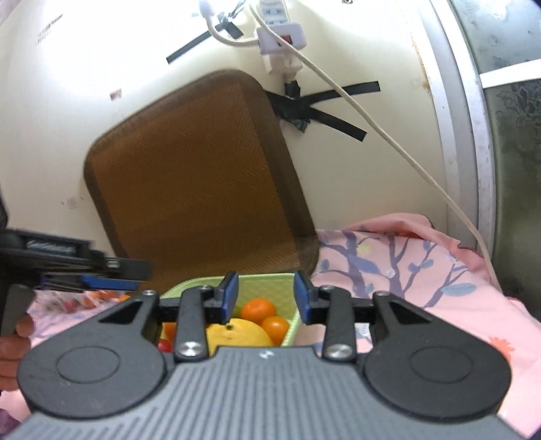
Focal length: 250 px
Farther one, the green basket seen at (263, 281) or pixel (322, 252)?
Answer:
Pixel (322, 252).
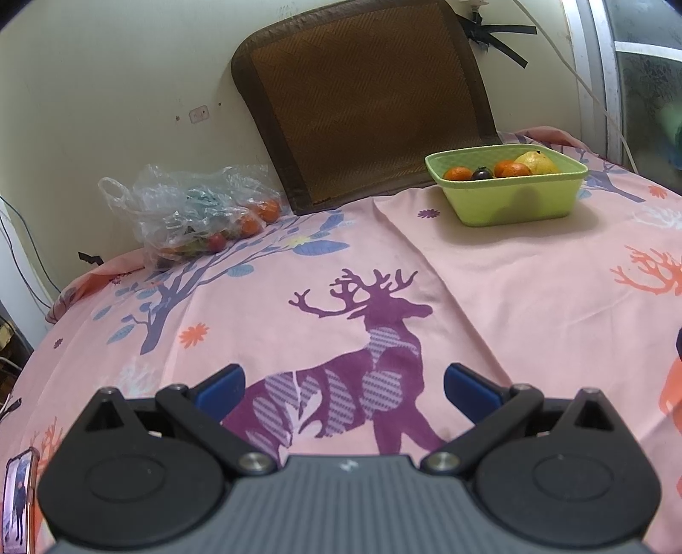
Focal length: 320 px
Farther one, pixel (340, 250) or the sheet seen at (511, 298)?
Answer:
Pixel (340, 250).
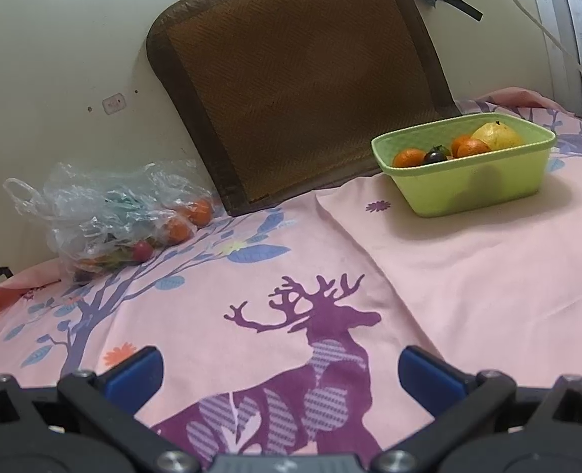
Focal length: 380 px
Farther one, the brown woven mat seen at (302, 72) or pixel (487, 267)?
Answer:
The brown woven mat seen at (302, 72).
